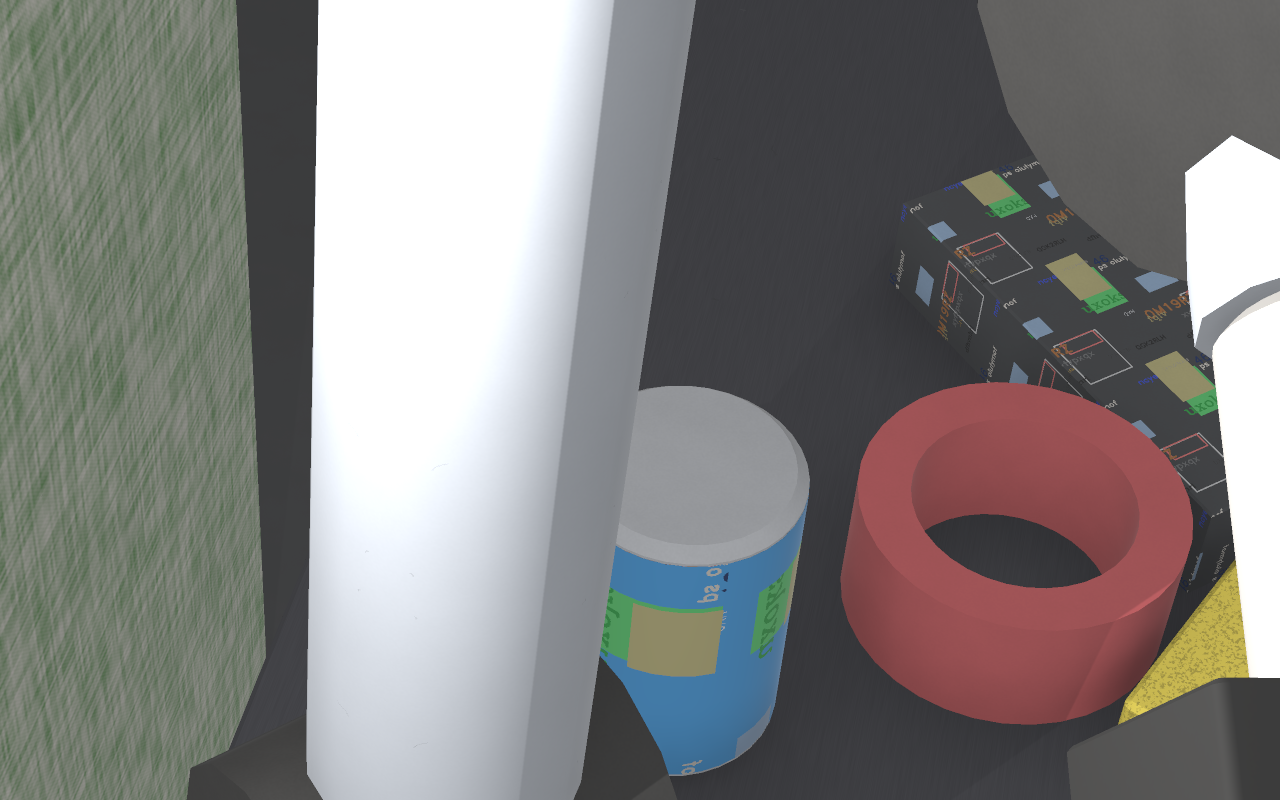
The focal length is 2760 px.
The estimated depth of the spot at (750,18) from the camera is 1.167 m.
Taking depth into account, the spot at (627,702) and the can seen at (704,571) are 0.097 m apart.
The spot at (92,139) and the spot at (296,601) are 0.326 m apart.
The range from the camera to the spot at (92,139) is 1.171 m.
